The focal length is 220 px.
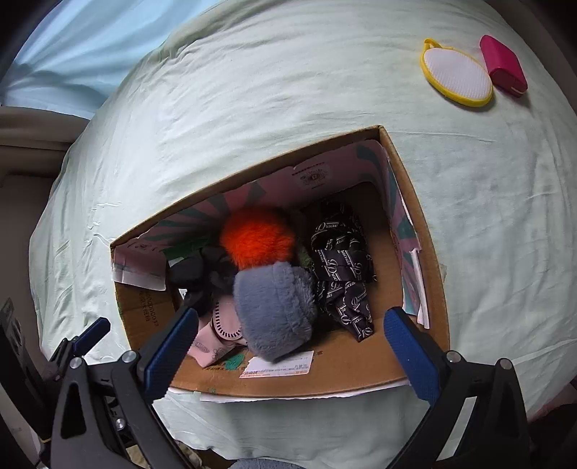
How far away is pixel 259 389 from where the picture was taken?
0.148 m

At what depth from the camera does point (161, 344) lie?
3.08 inches

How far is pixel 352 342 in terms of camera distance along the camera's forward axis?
0.567ft

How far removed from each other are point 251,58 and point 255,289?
13.83 inches

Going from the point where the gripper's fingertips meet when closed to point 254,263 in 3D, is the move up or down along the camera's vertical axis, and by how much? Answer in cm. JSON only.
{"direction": "up", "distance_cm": 2.1}

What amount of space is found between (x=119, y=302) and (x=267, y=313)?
0.637ft

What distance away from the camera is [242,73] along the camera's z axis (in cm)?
26.6

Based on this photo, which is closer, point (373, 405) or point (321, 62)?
point (373, 405)

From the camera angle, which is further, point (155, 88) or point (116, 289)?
point (155, 88)

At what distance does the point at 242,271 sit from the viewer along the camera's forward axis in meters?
0.195

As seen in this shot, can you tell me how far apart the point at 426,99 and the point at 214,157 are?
28.6 centimetres

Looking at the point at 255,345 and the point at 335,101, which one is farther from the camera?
the point at 335,101

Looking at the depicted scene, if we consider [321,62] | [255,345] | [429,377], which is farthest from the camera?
[321,62]

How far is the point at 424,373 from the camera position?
66 mm

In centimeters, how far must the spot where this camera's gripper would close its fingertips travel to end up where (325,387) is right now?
6.6

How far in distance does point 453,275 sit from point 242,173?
0.714ft

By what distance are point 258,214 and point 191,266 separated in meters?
0.084

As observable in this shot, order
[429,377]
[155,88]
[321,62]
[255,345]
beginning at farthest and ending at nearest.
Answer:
[155,88] > [321,62] > [255,345] > [429,377]

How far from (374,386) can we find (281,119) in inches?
11.27

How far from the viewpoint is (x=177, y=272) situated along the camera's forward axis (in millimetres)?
205

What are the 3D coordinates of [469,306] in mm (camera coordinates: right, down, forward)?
(191, 63, 167)

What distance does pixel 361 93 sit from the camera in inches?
8.24

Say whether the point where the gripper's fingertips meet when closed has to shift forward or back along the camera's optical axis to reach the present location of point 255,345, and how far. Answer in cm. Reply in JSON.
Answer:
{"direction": "forward", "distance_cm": 3.8}

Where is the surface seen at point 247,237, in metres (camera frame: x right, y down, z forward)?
(-0.035, -0.007, 0.192)

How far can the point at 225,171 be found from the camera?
0.887 ft

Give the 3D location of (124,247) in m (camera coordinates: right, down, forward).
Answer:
(-0.202, 0.002, 0.221)

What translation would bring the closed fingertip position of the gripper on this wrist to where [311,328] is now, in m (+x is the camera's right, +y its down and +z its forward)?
(0.018, 0.031, 0.042)
